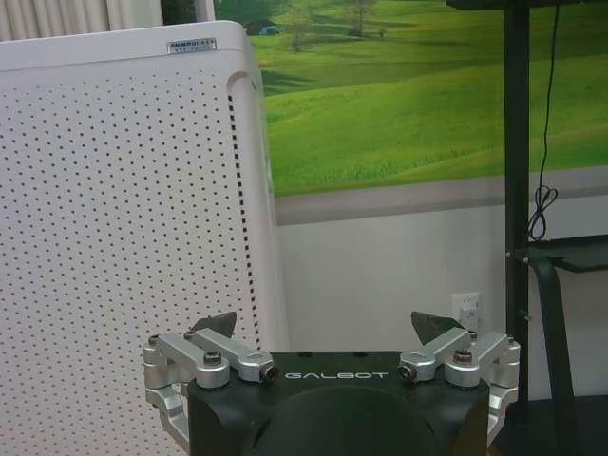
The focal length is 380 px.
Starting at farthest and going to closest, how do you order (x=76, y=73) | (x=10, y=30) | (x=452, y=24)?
(x=452, y=24) → (x=10, y=30) → (x=76, y=73)

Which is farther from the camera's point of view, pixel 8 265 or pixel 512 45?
pixel 512 45

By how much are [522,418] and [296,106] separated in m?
1.08

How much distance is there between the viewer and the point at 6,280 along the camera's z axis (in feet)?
1.91

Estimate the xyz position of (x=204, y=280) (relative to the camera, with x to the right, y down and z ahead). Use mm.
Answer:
(-159, 72, 582)

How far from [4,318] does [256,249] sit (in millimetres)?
420

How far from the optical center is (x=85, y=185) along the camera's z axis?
0.56 metres

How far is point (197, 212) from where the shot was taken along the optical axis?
0.56m

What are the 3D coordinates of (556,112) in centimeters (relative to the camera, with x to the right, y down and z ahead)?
(70.0, -34.2, 104.1)

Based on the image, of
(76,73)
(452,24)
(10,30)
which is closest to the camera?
(76,73)

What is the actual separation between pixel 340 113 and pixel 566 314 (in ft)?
3.01

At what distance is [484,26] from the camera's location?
1.01 meters

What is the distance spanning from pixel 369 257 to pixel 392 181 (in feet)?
0.77

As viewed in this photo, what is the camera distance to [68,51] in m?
0.53

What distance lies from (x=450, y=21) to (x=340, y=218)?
0.62 m

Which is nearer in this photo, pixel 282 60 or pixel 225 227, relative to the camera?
pixel 225 227

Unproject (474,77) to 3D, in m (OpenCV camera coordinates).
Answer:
(0.465, -0.435, 1.029)

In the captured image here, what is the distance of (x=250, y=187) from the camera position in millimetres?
576

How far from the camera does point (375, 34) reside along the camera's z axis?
3.324 feet

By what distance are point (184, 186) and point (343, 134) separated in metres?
0.61

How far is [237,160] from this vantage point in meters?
0.56

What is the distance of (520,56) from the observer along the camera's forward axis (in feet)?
2.90
